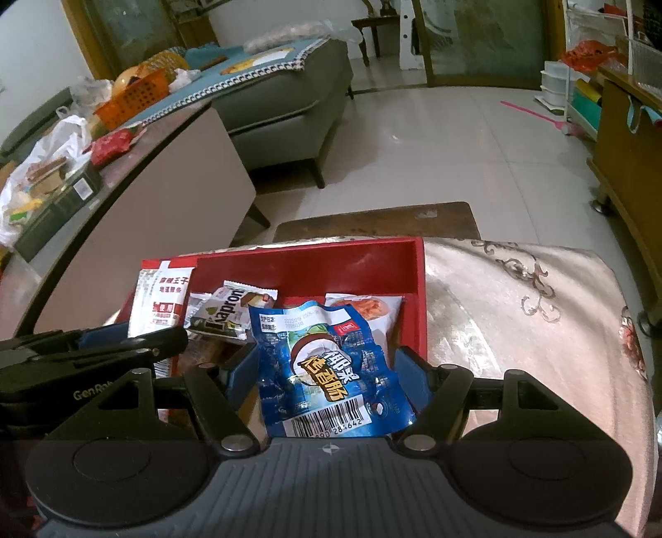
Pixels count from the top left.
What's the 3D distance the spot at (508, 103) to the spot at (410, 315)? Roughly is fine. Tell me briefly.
Best guess: 140 centimetres.

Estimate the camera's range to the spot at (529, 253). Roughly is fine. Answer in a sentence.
I'd estimate 28 centimetres.

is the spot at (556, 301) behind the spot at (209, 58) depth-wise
no

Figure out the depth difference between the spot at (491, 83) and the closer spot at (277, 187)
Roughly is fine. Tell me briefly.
Just about 25 centimetres.

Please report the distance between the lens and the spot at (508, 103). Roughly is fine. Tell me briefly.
108 centimetres from the camera.

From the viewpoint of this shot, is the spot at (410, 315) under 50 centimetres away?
yes

